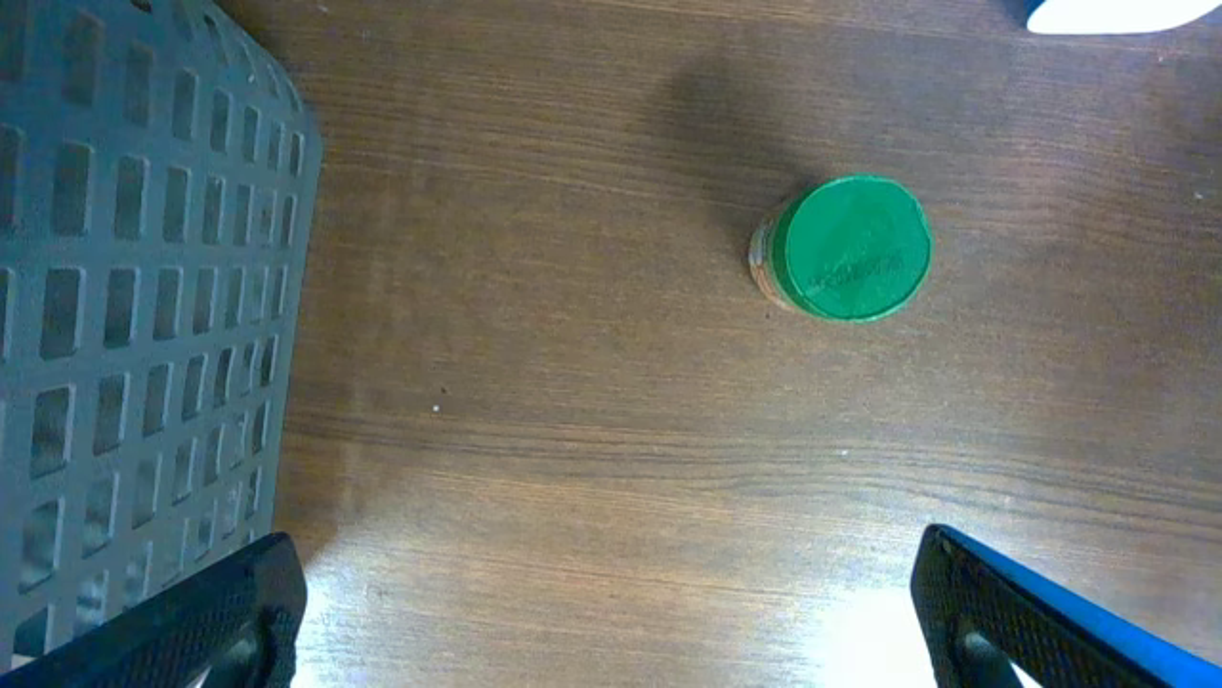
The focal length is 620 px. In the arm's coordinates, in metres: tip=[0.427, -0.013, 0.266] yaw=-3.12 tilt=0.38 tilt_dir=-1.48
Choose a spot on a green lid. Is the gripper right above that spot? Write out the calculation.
Green lid: at (850, 239)
Spot straight below the gripper: (623, 366)
Offset right in the image ≈ 0.101 m
Offset up in the image ≈ 0.068 m
Image right, in the arm's axes = (cos(yaw), sin(yaw)) = (cos(-3.12), sin(-3.12)) = (-1.000, -0.022)
Image up, in the arm's axes = (-sin(yaw), cos(yaw)) = (0.022, -1.000)
Move = offset right * image right + offset up * image up = 0.101 * (-1.000, -0.022) + 0.068 * (0.022, -1.000) = (-0.100, -0.070) m
Goal = tip + move = (0.427, -0.013) + (-0.100, -0.070) = (0.327, -0.083) m
Distance to move = sqrt((-0.100)^2 + (-0.070)^2) = 0.122 m
Lined up (within 0.02 m)? 0.122 >= 0.02, so no
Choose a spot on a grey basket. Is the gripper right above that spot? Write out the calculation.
Grey basket: at (163, 144)
Spot straight below the gripper: (623, 366)
Offset right in the image ≈ -0.161 m
Offset up in the image ≈ 0.092 m
Image right, in the arm's axes = (cos(yaw), sin(yaw)) = (cos(-3.12), sin(-3.12)) = (-1.000, -0.022)
Image up, in the arm's axes = (-sin(yaw), cos(yaw)) = (0.022, -1.000)
Move = offset right * image right + offset up * image up = -0.161 * (-1.000, -0.022) + 0.092 * (0.022, -1.000) = (0.163, -0.088) m
Goal = tip + move = (0.427, -0.013) + (0.163, -0.088) = (0.590, -0.101) m
Distance to move = sqrt(0.163^2 + (-0.088)^2) = 0.185 m
Lined up (within 0.02 m)? 0.185 >= 0.02, so no
